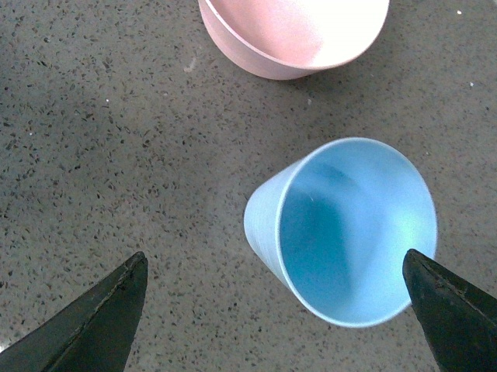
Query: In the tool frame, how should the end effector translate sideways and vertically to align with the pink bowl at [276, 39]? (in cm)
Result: right: 1; up: 5
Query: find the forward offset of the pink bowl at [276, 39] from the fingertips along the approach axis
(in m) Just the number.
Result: 0.15
